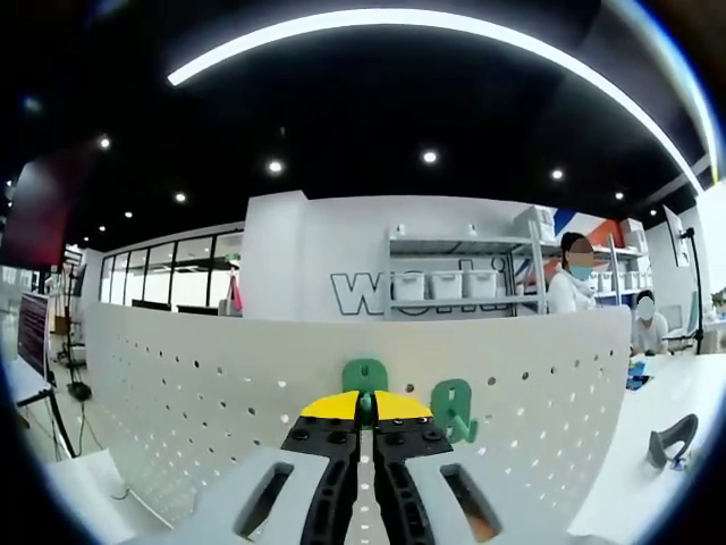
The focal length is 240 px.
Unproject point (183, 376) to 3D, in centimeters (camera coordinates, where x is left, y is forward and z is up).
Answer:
(15.0, 14.1, -7.8)

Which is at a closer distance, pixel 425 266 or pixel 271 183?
pixel 425 266

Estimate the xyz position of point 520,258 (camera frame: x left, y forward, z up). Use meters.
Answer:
(-1.888, 2.519, 0.280)

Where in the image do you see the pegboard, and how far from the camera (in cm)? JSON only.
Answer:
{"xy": [204, 397], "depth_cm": 13.7}

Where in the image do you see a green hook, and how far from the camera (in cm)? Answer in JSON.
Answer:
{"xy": [365, 374], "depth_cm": 12.9}

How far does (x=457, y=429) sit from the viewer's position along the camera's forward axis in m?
0.115

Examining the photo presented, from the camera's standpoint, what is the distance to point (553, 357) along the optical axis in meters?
0.121

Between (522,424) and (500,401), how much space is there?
3.0 cm

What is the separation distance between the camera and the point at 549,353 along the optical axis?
0.401ft

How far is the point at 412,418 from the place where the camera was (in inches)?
3.13

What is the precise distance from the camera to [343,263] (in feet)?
8.740

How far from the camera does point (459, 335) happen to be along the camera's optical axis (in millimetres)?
131

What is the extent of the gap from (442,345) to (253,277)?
2667 mm

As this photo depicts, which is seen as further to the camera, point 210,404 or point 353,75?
point 353,75

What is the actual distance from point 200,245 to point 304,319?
2.531 meters

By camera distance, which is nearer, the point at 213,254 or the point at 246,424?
the point at 246,424

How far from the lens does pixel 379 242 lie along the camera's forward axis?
2689 mm

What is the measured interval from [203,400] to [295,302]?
2.408m

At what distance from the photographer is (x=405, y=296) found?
6.599 feet
